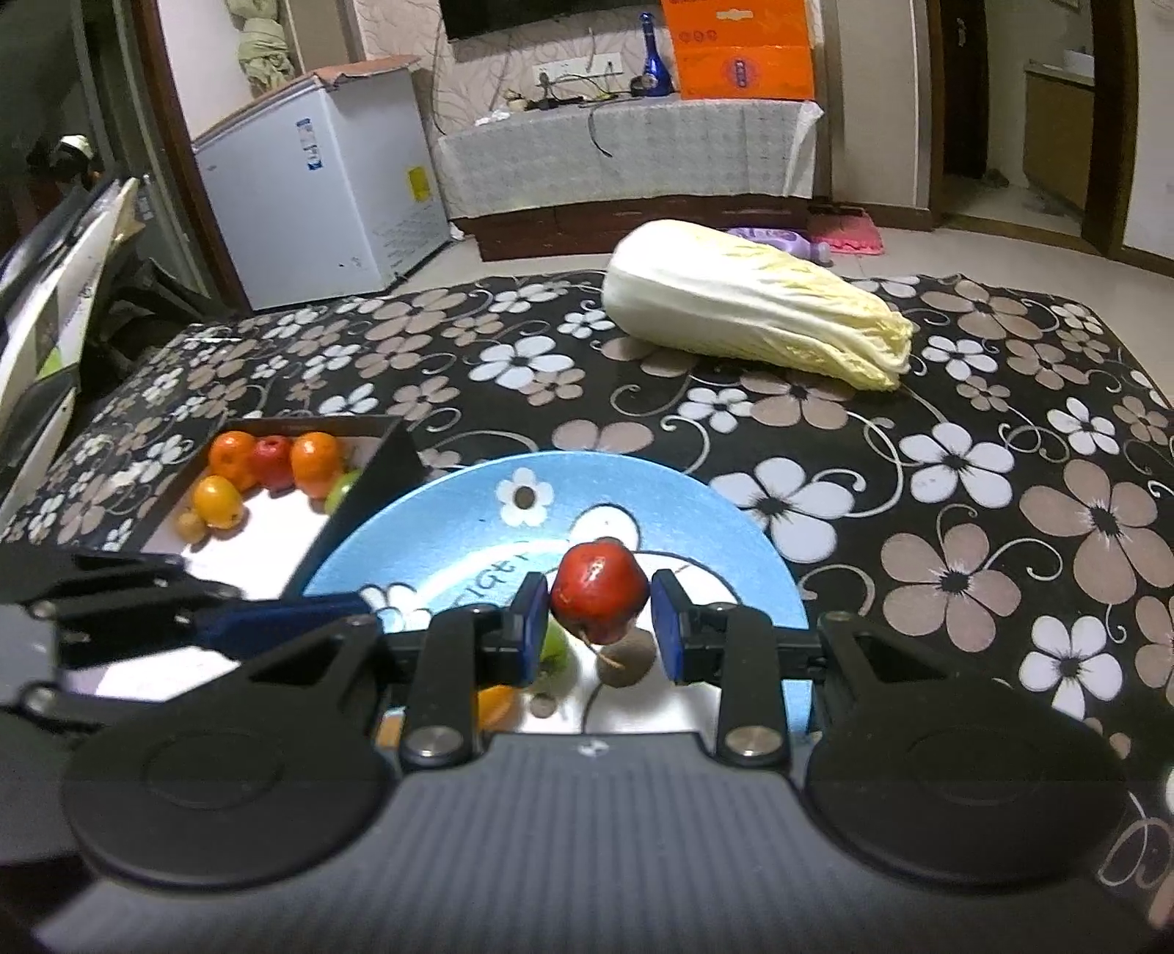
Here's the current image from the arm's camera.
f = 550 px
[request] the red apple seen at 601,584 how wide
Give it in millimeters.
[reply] Looks like 25 millimeters.
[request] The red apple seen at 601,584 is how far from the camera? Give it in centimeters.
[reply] 13.7 centimeters or so.
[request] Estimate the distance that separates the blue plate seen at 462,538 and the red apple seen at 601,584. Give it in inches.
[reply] Straight line: 5.2 inches.
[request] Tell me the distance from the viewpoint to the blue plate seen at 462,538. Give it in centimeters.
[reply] 25.2 centimeters.
